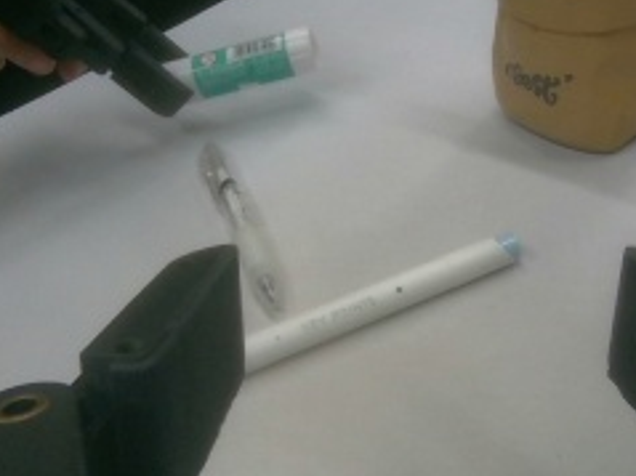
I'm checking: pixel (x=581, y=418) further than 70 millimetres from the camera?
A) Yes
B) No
A)

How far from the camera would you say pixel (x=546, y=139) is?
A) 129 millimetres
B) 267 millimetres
B)

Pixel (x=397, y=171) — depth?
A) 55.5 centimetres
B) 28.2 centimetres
B)

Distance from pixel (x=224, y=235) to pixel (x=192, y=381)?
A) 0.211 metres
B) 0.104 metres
A)

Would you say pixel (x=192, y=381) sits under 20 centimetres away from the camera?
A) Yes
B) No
A)

